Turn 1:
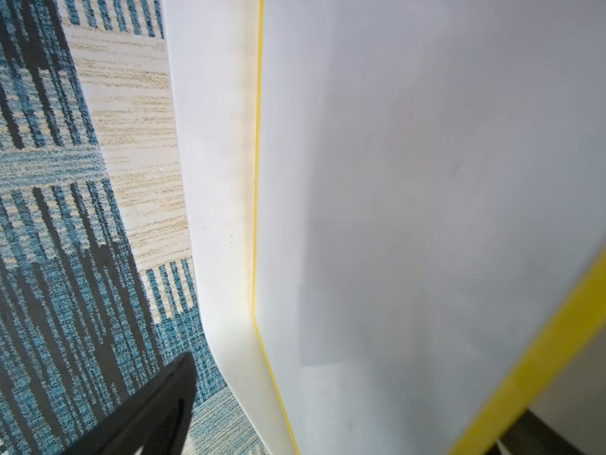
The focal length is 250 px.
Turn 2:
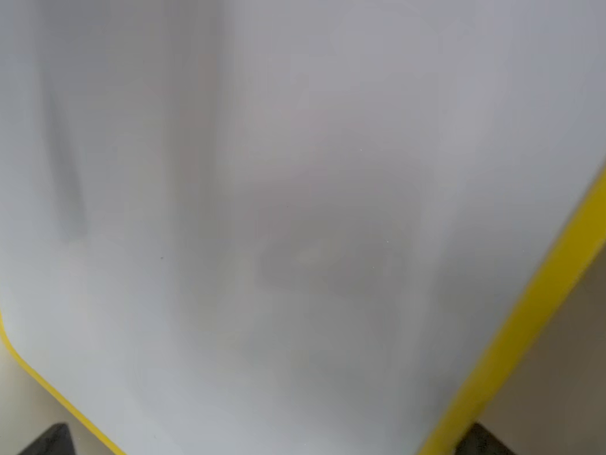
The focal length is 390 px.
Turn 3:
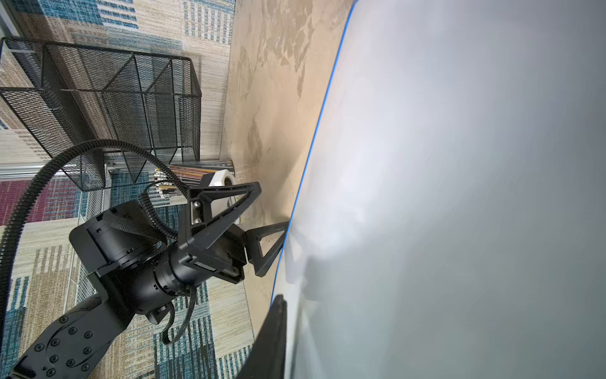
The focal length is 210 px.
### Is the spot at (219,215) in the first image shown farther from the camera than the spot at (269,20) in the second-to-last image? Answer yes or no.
Yes.

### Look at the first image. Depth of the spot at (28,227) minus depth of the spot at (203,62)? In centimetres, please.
9.1

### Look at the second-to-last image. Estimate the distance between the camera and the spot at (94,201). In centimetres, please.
12.3

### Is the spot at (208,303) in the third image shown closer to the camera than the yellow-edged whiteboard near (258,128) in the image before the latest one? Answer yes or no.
No.

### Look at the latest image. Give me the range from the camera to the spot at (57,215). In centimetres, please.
62.7

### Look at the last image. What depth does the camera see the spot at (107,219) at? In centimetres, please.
23.5

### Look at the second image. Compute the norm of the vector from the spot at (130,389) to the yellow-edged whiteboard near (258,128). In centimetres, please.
13.0

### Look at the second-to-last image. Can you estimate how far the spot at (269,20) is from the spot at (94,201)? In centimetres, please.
8.4

